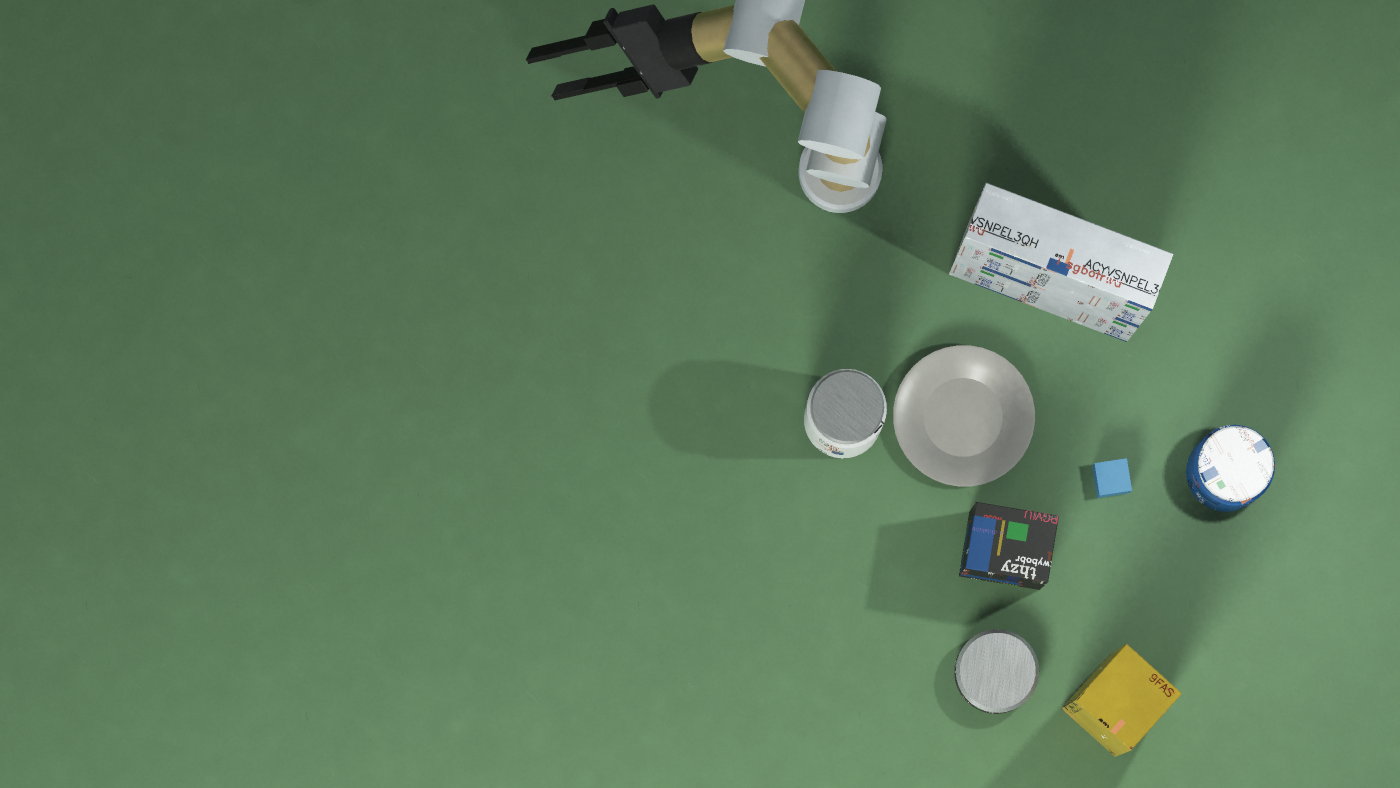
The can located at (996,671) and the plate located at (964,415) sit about 0.27m from each other.
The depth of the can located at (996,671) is 5.45m.
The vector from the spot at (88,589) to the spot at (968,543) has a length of 0.90m.
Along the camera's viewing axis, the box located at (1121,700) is 5.29m out.
